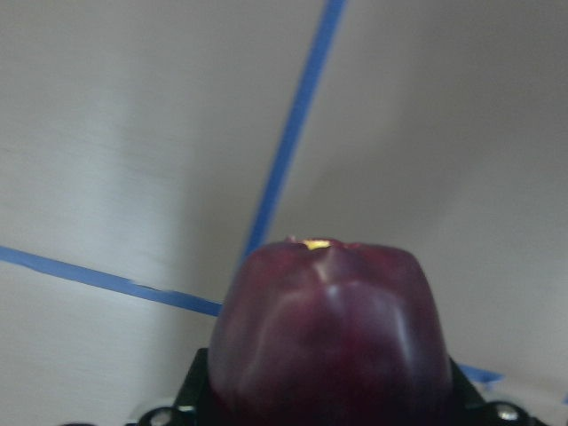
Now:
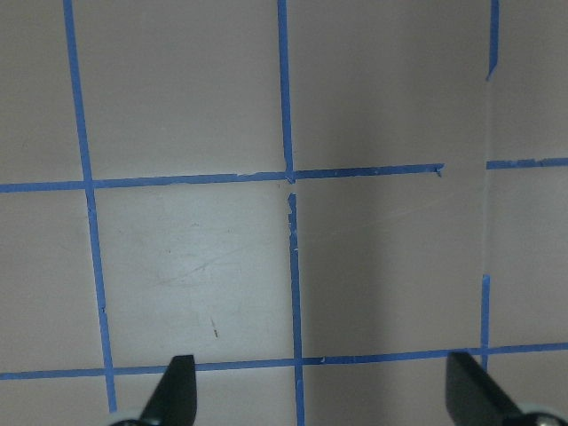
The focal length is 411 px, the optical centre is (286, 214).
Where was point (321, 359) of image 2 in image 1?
out of view
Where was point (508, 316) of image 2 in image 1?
out of view
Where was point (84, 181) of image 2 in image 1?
out of view
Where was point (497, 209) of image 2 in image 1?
out of view
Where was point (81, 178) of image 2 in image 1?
out of view
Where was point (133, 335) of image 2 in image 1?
out of view
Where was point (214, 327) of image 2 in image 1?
out of view
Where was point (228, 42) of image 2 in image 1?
out of view
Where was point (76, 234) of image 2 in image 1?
out of view
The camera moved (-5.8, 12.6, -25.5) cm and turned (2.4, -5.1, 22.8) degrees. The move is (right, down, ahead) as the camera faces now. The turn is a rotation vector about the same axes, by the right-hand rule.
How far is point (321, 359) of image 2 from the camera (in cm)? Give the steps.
Match in image 1: out of view, so can't triangulate
Estimated depth ≈ 52.6 cm
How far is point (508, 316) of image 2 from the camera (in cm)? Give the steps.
Match in image 1: out of view, so can't triangulate
Estimated depth ≈ 52.4 cm
